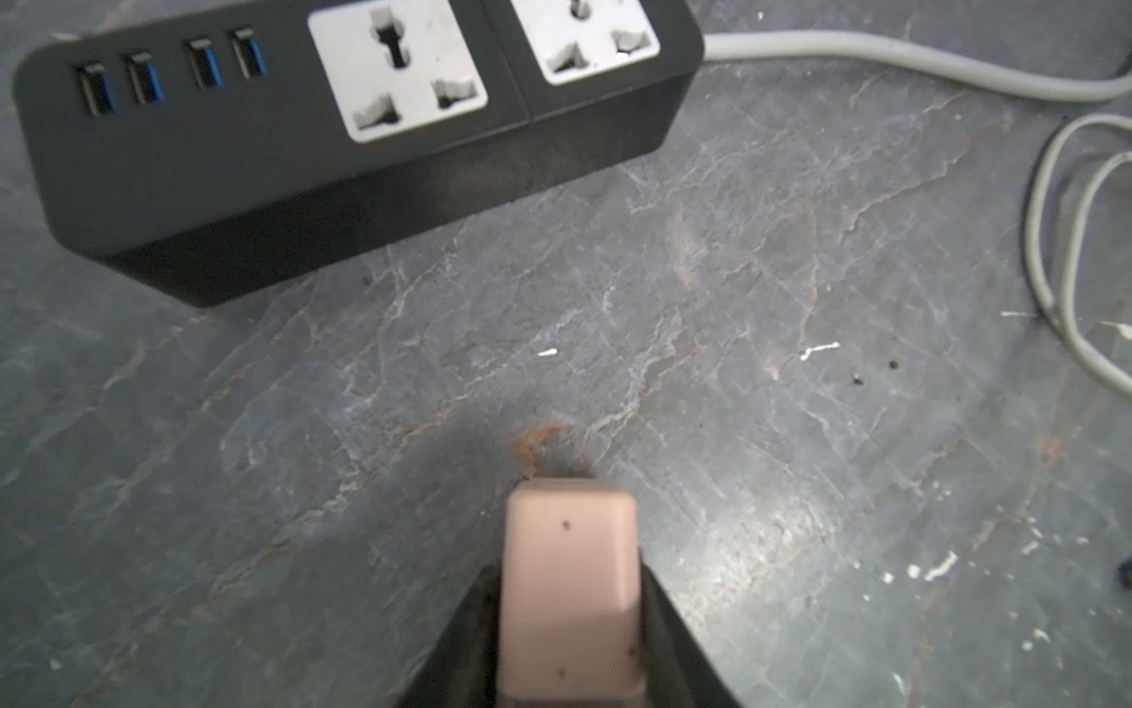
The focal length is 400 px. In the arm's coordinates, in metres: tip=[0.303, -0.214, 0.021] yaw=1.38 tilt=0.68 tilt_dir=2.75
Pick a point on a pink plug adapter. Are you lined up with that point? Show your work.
Pink plug adapter: at (569, 552)
Spot straight below the gripper: (563, 581)
Gap right in the picture ≈ -0.002 m
Gap up in the picture ≈ 0.011 m
Picture right, in the arm's axes = (cos(yaw), sin(yaw)) = (cos(1.38), sin(1.38)) = (0.190, 0.982)
Picture up, in the arm's axes = (-sin(yaw), cos(yaw)) = (-0.982, 0.190)
Move = gap right × picture right + gap up × picture up = -0.002 × (0.190, 0.982) + 0.011 × (-0.982, 0.190) = (-0.011, 0.000) m
Goal = tip + move = (0.303, -0.214) + (-0.011, 0.000) = (0.292, -0.214) m
Distance to move = √((-0.011)² + 0.000²) = 0.011 m
Lined up (within 0.02 m)? 0.011 < 0.02, so yes
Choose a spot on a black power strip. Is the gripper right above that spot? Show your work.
Black power strip: at (342, 123)
Spot straight below the gripper: (563, 581)
Gap right in the picture ≈ -0.054 m
Gap up in the picture ≈ 0.099 m
Picture right, in the arm's axes = (cos(yaw), sin(yaw)) = (cos(1.38), sin(1.38)) = (0.190, 0.982)
Picture up, in the arm's axes = (-sin(yaw), cos(yaw)) = (-0.982, 0.190)
Move = gap right × picture right + gap up × picture up = -0.054 × (0.190, 0.982) + 0.099 × (-0.982, 0.190) = (-0.107, -0.034) m
Goal = tip + move = (0.303, -0.214) + (-0.107, -0.034) = (0.196, -0.248) m
Distance to move = √((-0.107)² + (-0.034)²) = 0.112 m
Lined up (within 0.02 m)? 0.112 ≥ 0.02, so no
